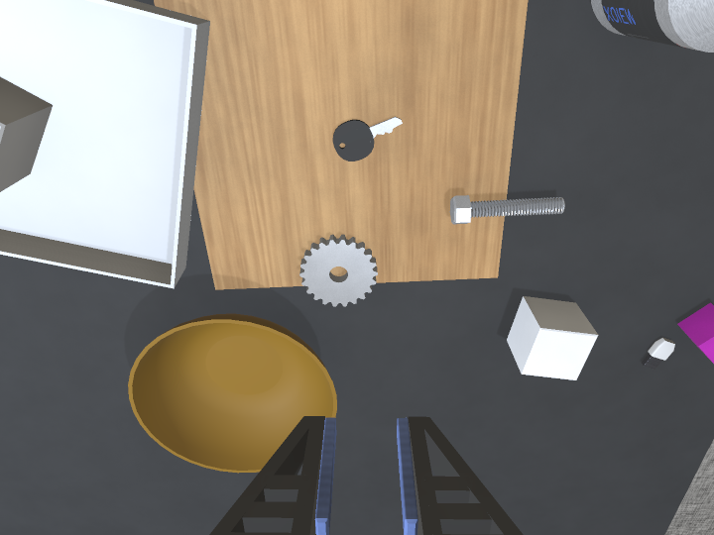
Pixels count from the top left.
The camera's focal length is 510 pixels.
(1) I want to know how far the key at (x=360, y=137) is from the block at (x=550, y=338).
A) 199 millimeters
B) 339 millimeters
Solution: A
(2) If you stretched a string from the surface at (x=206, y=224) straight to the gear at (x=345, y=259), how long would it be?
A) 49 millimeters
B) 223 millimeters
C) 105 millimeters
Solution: C
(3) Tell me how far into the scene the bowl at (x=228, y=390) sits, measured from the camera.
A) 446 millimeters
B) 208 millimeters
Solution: A
